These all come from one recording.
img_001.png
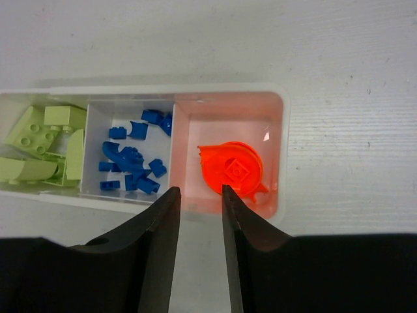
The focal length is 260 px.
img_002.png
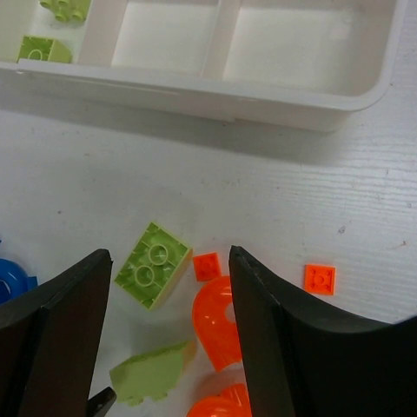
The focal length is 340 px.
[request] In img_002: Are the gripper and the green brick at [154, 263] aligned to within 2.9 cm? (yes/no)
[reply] No.
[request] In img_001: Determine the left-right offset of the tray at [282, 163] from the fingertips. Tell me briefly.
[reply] Approximately 5.3 cm to the right.
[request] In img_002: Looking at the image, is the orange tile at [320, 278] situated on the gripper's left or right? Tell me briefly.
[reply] Confirmed: right.
